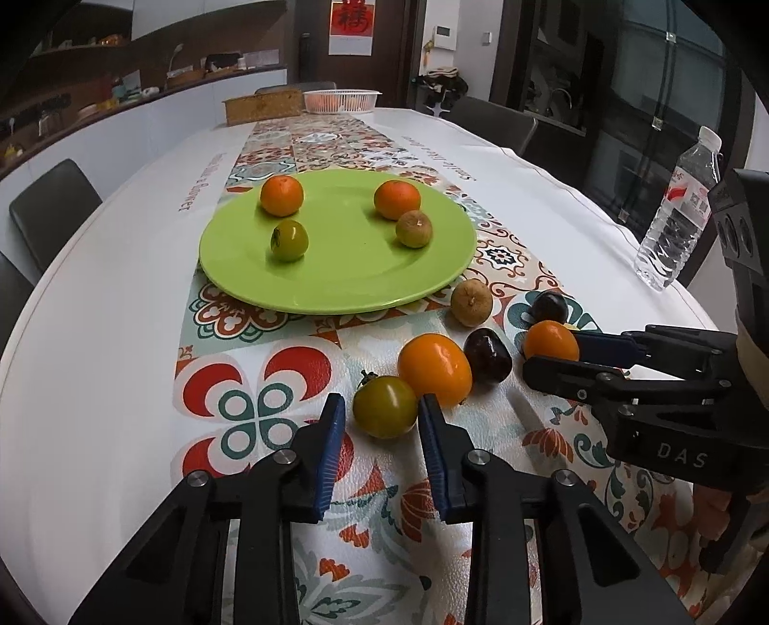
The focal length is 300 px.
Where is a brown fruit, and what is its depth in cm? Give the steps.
Pixel: (472, 303)
Edge pixels: (459, 324), (483, 283)
Apparent size = √((483 - 459)² + (324 - 283)²) = 48 px
Real size ≈ 2.8 cm
Depth = focal length × real size / apparent size = 300 × 2.8 / 48 = 17.5 cm
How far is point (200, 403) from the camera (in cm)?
12.8
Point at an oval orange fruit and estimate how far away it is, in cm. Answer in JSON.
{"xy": [434, 367], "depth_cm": 12.5}
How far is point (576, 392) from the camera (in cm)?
10.6
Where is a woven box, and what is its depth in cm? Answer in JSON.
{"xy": [262, 106], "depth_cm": 68.7}
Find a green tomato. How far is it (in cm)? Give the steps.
Pixel: (385, 406)
Edge pixels: (379, 439), (389, 375)
Apparent size = √((389 - 379)² + (439 - 375)²) = 65 px
Real size ≈ 2.7 cm
Depth = focal length × real size / apparent size = 300 × 2.7 / 65 = 12.5 cm
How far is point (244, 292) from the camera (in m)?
0.154
